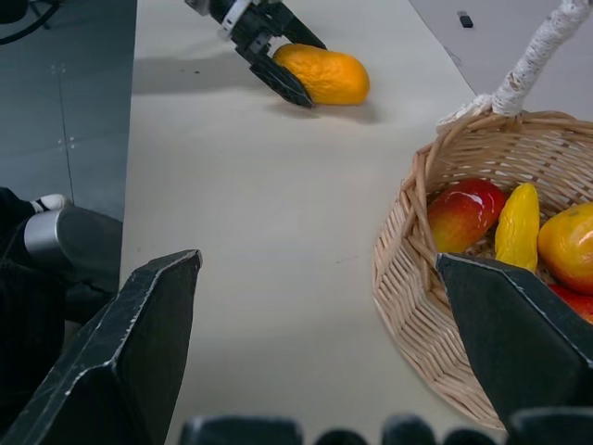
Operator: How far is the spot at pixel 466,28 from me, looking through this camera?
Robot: Roughly 51.1 centimeters.
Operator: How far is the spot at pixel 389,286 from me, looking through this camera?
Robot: Roughly 24.9 centimeters.
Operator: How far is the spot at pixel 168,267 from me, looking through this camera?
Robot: Roughly 8.0 centimeters.
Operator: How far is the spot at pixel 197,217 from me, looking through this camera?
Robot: Roughly 32.1 centimeters.
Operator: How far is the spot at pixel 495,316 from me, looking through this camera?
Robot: Roughly 7.7 centimeters.
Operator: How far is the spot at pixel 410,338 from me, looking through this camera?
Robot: Roughly 24.5 centimeters.
